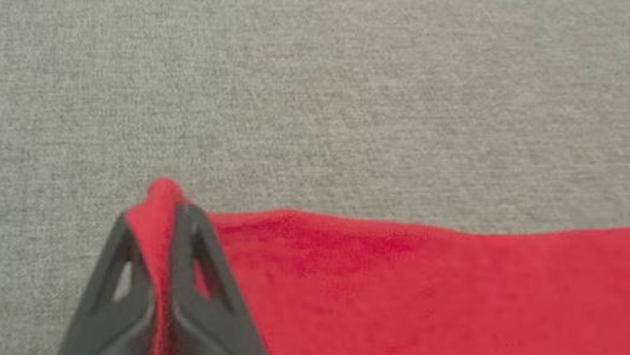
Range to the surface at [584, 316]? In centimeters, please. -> 15.2
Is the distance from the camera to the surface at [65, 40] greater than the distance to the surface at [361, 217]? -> Yep.
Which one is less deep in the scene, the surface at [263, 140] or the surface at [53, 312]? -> surface at [53, 312]
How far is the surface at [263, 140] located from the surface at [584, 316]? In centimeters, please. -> 8.5
